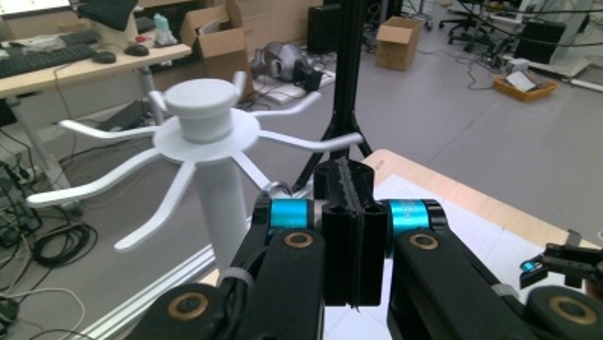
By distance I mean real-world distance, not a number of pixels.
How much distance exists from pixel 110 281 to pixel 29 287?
287 millimetres

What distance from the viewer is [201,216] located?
153.5cm

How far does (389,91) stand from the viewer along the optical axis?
8.660 feet

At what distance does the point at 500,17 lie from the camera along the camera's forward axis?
11.406 feet

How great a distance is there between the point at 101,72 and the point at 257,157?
0.871 m

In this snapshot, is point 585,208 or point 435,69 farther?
point 435,69

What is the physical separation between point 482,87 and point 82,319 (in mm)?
3020

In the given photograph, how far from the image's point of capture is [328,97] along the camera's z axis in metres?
2.530

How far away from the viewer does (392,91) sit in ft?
8.659

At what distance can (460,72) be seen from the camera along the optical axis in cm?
300.1

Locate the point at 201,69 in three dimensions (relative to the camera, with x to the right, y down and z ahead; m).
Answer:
(-0.838, -0.846, 2.776)

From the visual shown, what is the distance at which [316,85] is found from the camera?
255.5 cm

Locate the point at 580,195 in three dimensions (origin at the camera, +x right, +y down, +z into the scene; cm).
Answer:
(144.6, 13.0, 166.0)

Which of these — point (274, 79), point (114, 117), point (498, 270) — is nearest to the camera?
point (498, 270)

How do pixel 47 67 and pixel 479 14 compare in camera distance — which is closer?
pixel 47 67

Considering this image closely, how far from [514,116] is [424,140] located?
820mm

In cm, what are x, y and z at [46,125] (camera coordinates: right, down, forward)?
(-151.1, -26.5, 197.1)

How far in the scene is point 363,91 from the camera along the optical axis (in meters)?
2.639

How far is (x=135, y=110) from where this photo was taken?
227.3cm

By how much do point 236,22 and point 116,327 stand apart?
1973 mm

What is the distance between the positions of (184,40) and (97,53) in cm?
106.4

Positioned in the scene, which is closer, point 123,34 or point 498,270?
point 498,270

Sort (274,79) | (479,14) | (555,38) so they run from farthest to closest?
(479,14), (555,38), (274,79)
